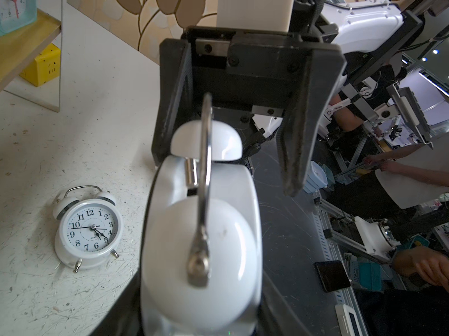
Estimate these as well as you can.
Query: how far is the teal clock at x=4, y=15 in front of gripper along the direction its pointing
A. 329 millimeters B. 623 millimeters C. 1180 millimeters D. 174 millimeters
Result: D
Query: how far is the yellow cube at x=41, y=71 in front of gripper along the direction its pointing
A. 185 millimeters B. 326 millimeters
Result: B
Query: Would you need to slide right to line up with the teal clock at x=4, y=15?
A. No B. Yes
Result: A
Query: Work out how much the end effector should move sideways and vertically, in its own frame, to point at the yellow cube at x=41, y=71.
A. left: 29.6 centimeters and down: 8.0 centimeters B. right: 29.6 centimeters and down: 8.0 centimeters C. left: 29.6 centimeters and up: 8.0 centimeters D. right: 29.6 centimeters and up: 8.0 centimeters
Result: C
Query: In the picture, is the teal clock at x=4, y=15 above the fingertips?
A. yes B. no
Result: A
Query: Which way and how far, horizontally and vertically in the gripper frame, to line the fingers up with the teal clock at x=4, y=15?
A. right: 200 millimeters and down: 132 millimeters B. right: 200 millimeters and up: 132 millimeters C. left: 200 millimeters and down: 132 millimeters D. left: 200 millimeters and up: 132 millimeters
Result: D
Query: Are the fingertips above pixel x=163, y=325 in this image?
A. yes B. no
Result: A
